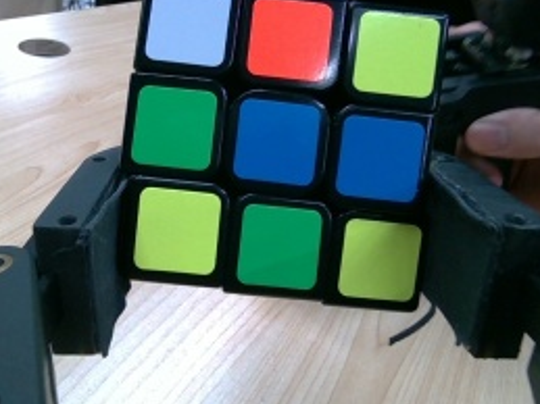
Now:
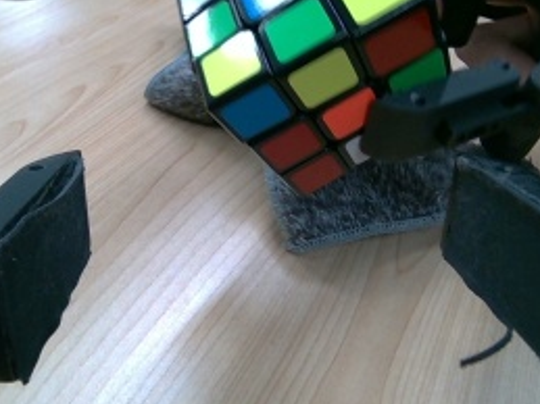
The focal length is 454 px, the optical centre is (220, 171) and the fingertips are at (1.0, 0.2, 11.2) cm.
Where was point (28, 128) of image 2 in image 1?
[44, 174]
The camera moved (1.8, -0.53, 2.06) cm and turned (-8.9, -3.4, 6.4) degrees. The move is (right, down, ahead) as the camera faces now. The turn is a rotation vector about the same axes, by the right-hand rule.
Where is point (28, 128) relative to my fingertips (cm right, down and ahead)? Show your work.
Same point in image 1: (44, 174)
Lens distortion: small
With the camera's turn undone = (44, 174) rotated by (8.9, 3.4, -6.4) degrees = (71, 122)
Parallax in x = 71 - 28 = 43 px
Pixels from centre = 71 - 220 = -149 px
Depth = (focal length · move right - pixels from centre · move ahead) / parallax = (454 · 1.8 - (-149) · 2.06) / 43 = (817.2 - (-306.94)) / 43 = 1124.14 / 43 = 26.1 cm
Right of the camera = (x - centre x) · depth / focal length = (28 - 220) · 26.1 / 454 = -11.0 cm
Down from the camera = (y - centre y) · depth / focal length = (128 - 171) · 26.1 / 454 = -2.5 cm
From the fingertips = (right, down, depth) - fingertips = (-11.0, -2.5, 26.1) - (1.0, 0.2, 11.2) = (-12.0, -2.7, 14.9) cm
Between the fingers? no
